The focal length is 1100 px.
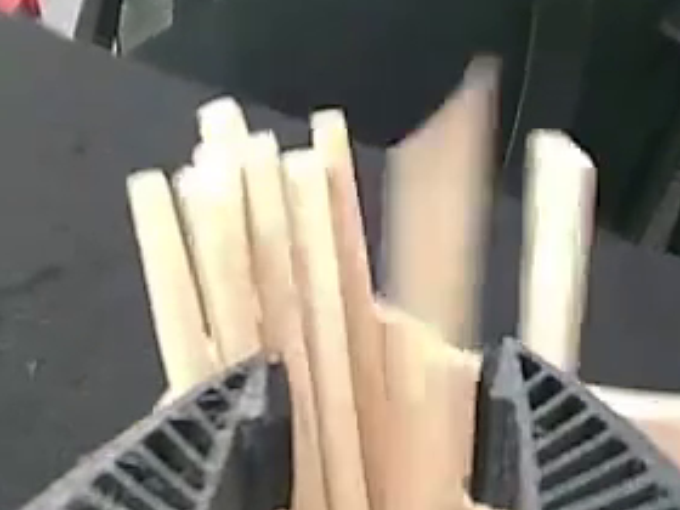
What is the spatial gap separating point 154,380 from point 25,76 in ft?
0.570

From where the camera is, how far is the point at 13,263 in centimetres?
38.1

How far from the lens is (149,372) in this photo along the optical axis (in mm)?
348

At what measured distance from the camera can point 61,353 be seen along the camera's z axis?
13.92 inches

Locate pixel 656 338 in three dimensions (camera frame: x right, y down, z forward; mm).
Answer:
(104, 27, 362)

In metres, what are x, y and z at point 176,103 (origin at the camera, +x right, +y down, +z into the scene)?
(-0.067, -0.062, 0.447)

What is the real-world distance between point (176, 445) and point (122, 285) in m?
0.268

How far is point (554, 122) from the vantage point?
2.191ft

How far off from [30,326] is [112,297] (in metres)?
0.028

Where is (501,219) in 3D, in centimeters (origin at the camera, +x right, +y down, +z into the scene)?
(6.0, -1.3, 40.4)

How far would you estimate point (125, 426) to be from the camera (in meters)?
0.332

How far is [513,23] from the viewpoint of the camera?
64.7cm

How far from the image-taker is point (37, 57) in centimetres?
46.8

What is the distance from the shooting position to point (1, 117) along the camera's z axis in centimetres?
43.8

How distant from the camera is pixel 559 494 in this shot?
103mm
